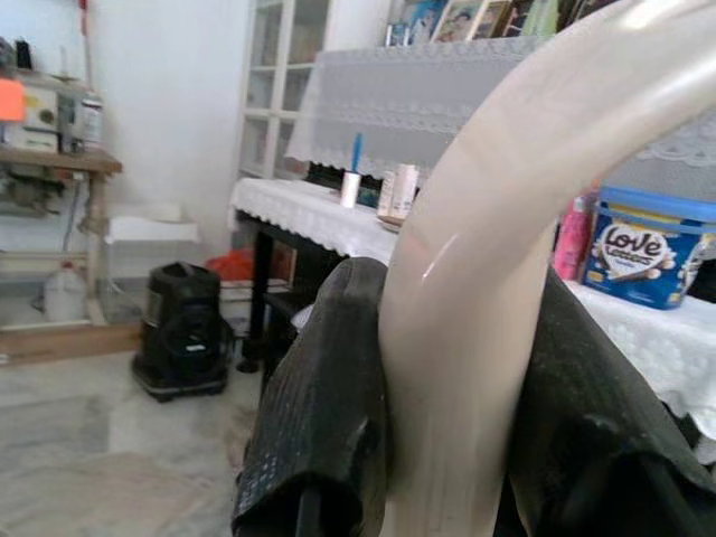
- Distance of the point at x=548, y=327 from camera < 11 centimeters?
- Yes
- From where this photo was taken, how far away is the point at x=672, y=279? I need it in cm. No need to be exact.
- 71 centimeters
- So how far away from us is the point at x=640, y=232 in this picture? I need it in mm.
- 723 millimeters
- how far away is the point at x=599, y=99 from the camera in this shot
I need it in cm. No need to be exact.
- 6 centimeters
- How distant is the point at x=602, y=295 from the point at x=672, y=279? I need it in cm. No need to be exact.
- 10 centimeters
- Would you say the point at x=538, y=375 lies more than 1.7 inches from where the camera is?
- Yes
